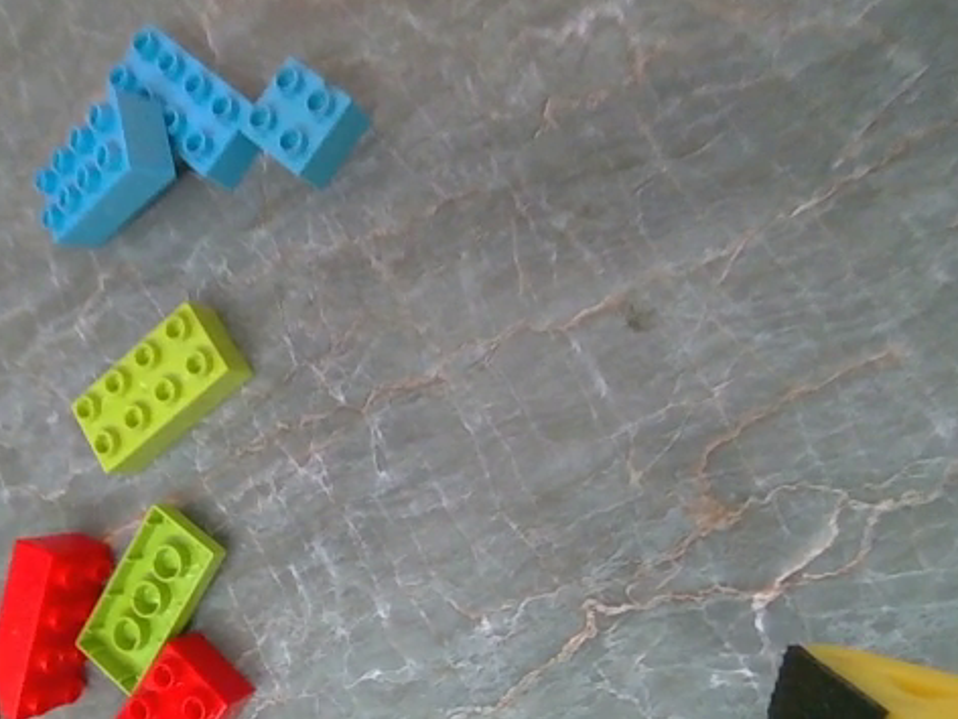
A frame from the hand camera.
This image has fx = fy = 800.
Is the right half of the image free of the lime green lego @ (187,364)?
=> yes
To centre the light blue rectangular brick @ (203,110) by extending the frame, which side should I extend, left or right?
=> left
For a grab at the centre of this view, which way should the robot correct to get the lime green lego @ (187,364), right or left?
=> left
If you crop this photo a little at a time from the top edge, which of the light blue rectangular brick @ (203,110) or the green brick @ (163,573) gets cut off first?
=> the light blue rectangular brick
